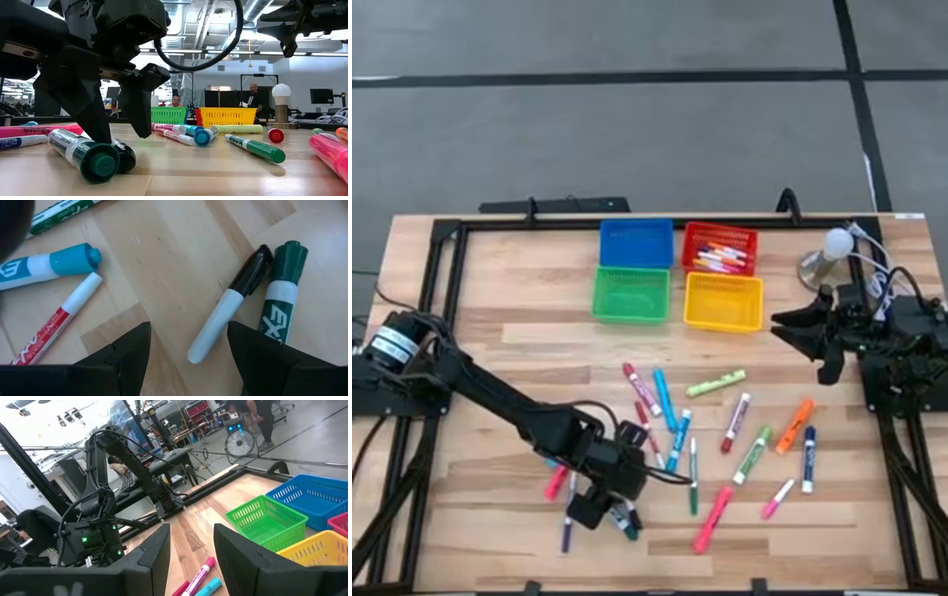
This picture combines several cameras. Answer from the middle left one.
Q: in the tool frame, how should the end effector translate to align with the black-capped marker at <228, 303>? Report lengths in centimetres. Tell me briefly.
Just 2 cm to the right and 2 cm up.
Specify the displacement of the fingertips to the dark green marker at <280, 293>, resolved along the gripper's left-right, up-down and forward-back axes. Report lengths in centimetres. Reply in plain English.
About 5 cm to the right, 2 cm up and 0 cm forward.
